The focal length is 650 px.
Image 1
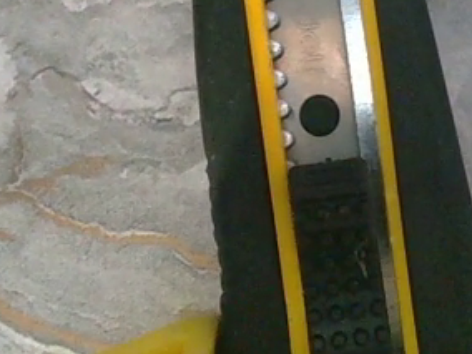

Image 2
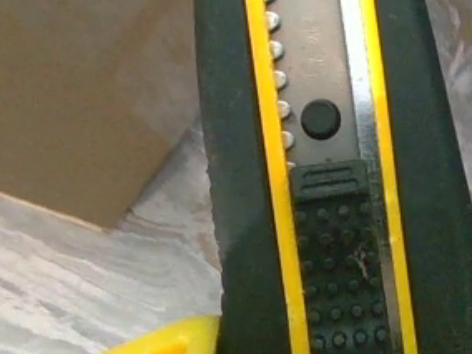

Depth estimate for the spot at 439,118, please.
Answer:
0.081 m
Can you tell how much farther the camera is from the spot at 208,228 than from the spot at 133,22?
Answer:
0.070 m
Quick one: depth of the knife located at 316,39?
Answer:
0.087 m
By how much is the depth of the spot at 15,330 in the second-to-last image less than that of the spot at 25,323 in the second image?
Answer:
0.174 m
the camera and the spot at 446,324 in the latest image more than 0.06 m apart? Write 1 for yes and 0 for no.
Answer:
1
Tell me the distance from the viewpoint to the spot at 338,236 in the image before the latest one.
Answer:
0.083 m
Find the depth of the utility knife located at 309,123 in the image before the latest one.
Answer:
0.085 m
